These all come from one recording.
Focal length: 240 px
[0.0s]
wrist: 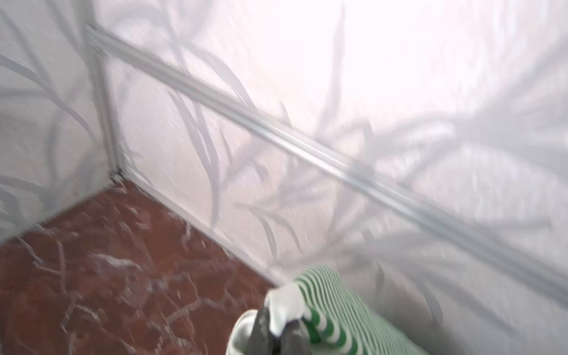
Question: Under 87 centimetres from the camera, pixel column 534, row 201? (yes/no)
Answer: yes

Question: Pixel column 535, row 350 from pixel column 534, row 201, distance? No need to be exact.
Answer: Straight line: 28 centimetres.

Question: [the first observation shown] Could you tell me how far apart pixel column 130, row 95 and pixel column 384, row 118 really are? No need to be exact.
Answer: About 63 centimetres.

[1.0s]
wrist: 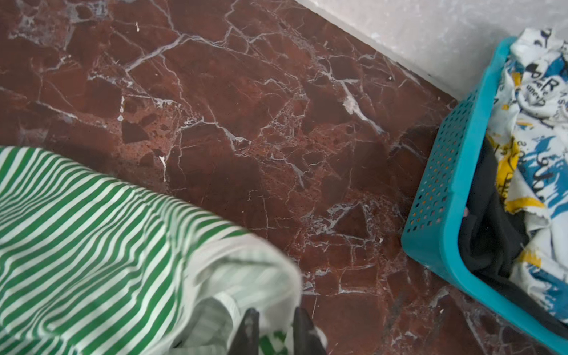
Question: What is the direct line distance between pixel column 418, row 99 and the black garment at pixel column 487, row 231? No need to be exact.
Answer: Best guess: 21 centimetres.

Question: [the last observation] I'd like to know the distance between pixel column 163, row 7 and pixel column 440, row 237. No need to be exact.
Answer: About 38 centimetres, straight-line.

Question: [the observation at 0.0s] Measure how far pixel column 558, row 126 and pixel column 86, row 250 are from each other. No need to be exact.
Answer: About 89 centimetres.

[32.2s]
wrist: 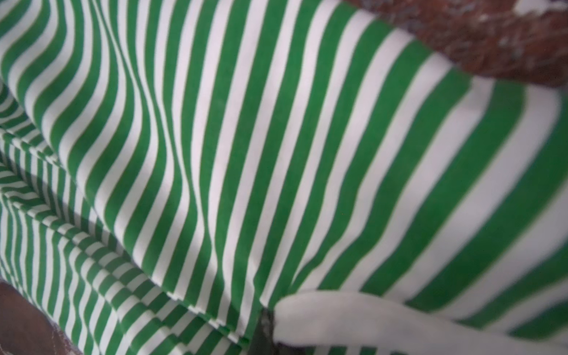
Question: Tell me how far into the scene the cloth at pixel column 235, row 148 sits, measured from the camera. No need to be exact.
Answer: Somewhere near 8 centimetres.

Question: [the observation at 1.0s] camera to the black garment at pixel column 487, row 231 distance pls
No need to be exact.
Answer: Looks like 21 centimetres.

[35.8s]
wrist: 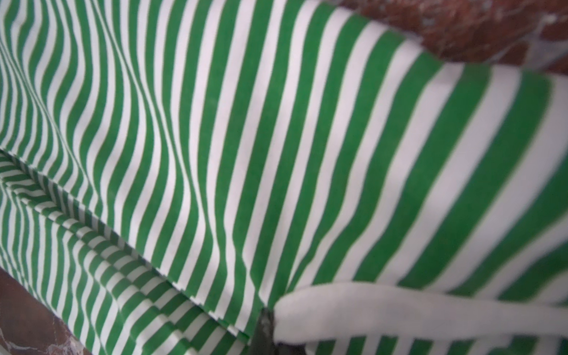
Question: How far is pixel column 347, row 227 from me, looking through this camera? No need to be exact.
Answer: The camera is 8 centimetres from pixel column 347, row 227.

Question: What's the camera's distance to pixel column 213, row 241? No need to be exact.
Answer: It's about 10 centimetres away.

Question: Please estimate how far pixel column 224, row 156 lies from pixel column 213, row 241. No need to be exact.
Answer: About 4 centimetres, straight-line.

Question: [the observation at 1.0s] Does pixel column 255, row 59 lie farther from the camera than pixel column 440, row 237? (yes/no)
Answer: yes

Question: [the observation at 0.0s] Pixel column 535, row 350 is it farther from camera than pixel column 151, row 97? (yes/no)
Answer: no

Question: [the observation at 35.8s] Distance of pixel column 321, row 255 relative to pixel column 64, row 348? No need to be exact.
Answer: I'd say 21 centimetres.

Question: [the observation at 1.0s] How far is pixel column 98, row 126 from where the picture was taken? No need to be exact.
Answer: I'd estimate 25 centimetres.

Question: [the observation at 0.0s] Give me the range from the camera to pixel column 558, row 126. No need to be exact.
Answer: It's 31 centimetres away.

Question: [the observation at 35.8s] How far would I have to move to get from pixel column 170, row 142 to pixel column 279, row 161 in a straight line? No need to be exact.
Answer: About 5 centimetres apart.

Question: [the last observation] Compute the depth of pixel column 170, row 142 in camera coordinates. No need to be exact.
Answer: It's about 10 centimetres away.

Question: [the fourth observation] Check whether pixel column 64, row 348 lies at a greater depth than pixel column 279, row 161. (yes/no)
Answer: yes

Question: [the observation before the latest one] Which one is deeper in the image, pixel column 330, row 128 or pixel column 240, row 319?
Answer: Pixel column 240, row 319.

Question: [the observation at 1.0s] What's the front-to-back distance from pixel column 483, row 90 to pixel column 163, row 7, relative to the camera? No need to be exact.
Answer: Just about 6 centimetres.

